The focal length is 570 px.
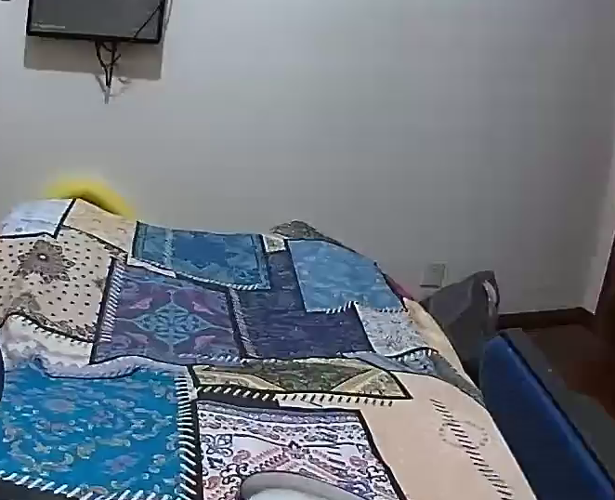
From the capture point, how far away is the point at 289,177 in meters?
1.806

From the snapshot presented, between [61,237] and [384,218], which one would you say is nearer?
[61,237]

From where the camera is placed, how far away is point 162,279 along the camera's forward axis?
35.75 inches

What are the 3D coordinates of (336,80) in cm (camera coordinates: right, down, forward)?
(9.8, -53.1, 174.5)

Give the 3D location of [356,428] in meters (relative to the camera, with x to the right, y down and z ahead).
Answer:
(0.051, 0.180, 0.555)

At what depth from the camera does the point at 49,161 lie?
1.574 m

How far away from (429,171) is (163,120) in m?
0.918

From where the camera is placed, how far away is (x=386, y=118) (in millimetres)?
1832

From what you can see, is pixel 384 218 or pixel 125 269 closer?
pixel 125 269

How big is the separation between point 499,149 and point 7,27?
1711 mm

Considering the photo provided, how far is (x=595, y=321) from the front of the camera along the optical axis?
2.279m

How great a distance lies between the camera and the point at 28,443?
16.12 inches

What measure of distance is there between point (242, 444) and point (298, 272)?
0.586 metres

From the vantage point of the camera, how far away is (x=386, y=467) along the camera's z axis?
1.636ft

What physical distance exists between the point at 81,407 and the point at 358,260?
0.711 meters

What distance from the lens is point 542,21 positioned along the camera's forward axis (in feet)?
6.196

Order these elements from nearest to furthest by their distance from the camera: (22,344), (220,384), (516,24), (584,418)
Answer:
1. (584,418)
2. (220,384)
3. (22,344)
4. (516,24)

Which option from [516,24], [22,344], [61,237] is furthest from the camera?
[516,24]

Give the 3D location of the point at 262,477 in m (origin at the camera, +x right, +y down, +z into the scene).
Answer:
(-0.030, 0.174, 0.411)

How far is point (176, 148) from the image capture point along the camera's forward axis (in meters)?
1.675

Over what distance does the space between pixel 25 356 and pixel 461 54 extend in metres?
1.693

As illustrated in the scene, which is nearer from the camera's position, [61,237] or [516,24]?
[61,237]

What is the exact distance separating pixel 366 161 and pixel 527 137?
2.188 ft
